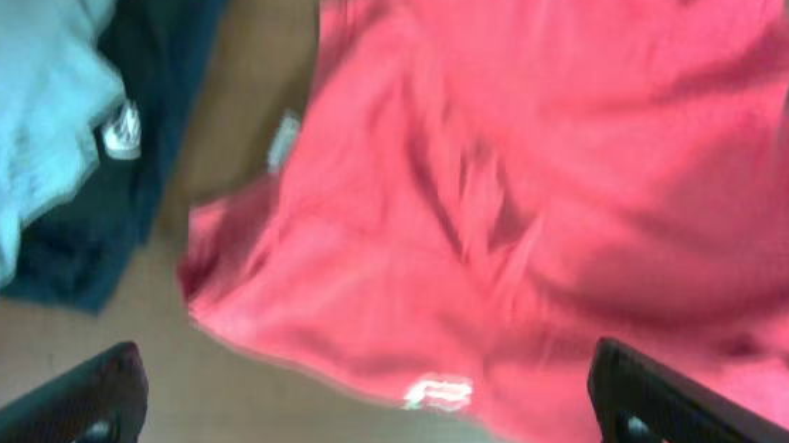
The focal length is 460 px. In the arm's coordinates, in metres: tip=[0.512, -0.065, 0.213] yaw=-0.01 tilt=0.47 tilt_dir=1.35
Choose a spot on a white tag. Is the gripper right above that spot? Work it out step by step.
White tag: pixel (289, 128)
Where the gripper would land: (335, 252)
Error right in the picture ≈ -0.031 m
Error up in the picture ≈ 0.083 m
Picture right, in the arm's axes = (cos(yaw), sin(yaw)) = (cos(-0.01), sin(-0.01)) = (1.000, -0.010)
Picture up, in the arm's axes = (-sin(yaw), cos(yaw)) = (0.010, 1.000)
Move = error right × picture right + error up × picture up = -0.031 × (1.000, -0.010) + 0.083 × (0.010, 1.000) = (-0.030, 0.083) m
Target = tip + move = (0.512, -0.065) + (-0.030, 0.083) = (0.482, 0.018) m
Length of the move = √((-0.030)² + 0.083²) = 0.088 m
Lined up (within 0.02 m)? 0.088 ≥ 0.02, so no
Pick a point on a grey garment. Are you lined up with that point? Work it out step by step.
Grey garment: pixel (19, 87)
Where the gripper would land: (335, 252)
Error right in the picture ≈ -0.148 m
Error up in the picture ≈ 0.086 m
Picture right, in the arm's axes = (cos(yaw), sin(yaw)) = (cos(-0.01), sin(-0.01)) = (1.000, -0.010)
Picture up, in the arm's axes = (-sin(yaw), cos(yaw)) = (0.010, 1.000)
Move = error right × picture right + error up × picture up = -0.148 × (1.000, -0.010) + 0.086 × (0.010, 1.000) = (-0.147, 0.087) m
Target = tip + move = (0.512, -0.065) + (-0.147, 0.087) = (0.365, 0.022) m
Length of the move = √((-0.147)² + 0.087²) = 0.171 m
Lined up (within 0.02 m)? 0.171 ≥ 0.02, so no
